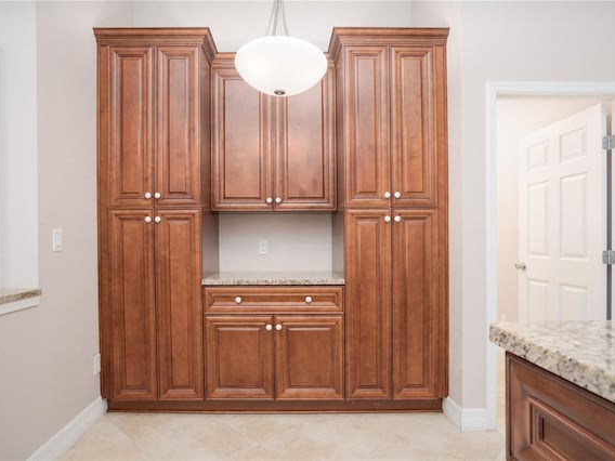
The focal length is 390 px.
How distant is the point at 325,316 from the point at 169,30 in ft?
6.82

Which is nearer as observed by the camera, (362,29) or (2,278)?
(2,278)

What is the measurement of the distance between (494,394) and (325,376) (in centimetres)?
102

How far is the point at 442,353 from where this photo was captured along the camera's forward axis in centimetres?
249

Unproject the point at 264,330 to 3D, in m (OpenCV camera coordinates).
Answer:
(-0.28, 0.65, 2.53)

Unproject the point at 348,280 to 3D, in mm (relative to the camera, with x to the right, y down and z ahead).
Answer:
(261, 324, 2511)

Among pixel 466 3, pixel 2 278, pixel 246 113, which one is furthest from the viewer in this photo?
pixel 246 113

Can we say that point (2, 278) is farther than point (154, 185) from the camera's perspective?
No

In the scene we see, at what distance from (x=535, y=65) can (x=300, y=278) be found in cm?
195

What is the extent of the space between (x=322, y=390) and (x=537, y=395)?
1.90 metres

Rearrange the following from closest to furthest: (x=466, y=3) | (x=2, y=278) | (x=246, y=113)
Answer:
(x=2, y=278)
(x=466, y=3)
(x=246, y=113)

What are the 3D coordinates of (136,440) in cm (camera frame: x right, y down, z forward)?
(-98, 121, 224)

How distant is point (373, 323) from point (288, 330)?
54 centimetres

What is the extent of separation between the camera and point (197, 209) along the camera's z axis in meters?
2.53

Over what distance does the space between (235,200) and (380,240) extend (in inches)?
41.0

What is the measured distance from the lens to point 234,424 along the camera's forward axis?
242cm

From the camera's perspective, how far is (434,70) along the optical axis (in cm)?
248

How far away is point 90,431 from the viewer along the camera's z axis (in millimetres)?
2341

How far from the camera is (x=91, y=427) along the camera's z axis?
7.79ft

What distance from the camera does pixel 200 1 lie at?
3.10m

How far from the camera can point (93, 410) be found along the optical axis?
2.43 meters

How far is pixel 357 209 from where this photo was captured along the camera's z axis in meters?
2.50
